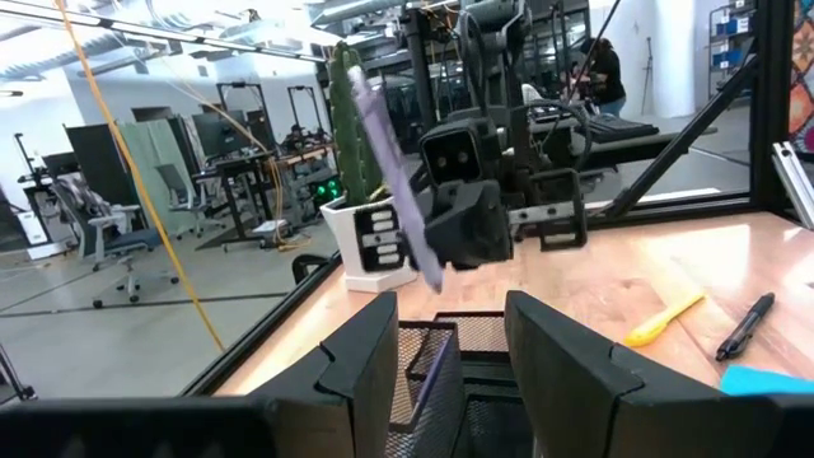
how far to the black pen located at column 733, row 345 from the fingertips
A: 14.9 inches
B: 60.0 inches
C: 29.9 inches
-> A
Is the tool tip left of the yellow pen located at column 649, row 330?
A: No
B: Yes
-> B
In the wrist-mounted camera's picture, how far above or below the tool's aim does the yellow pen located at column 649, row 330 appear?
A: up 6.9 inches
B: down 6.9 inches
-> B
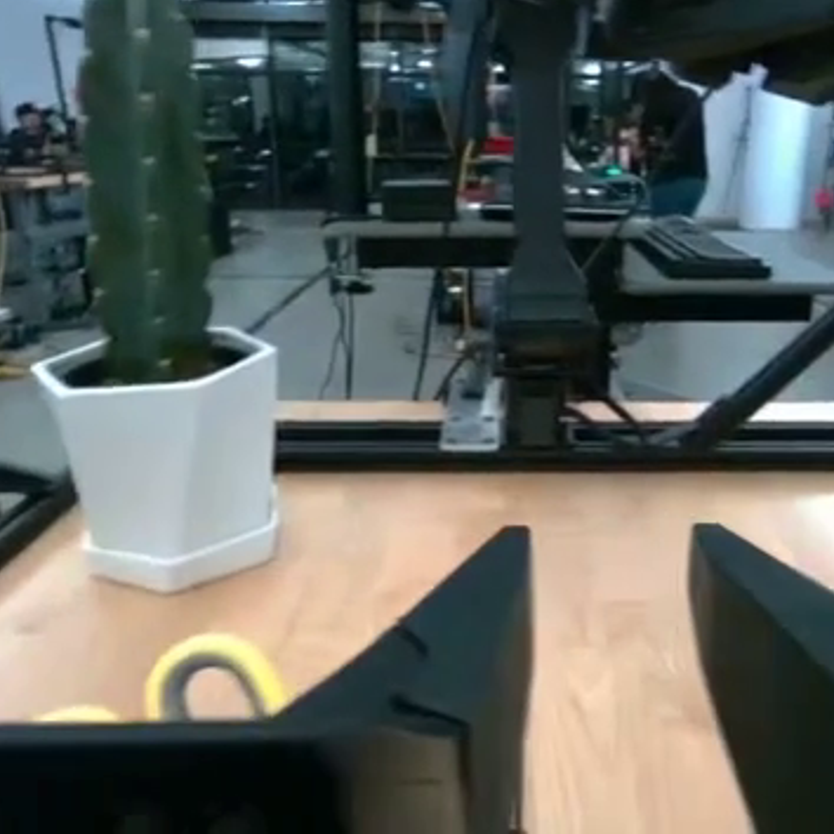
how far to the yellow-handled scissors located at column 222, row 653 from the fingertips
A: 5.0 inches
B: 1.6 inches
C: 3.4 inches
D: 2.3 inches
-> A
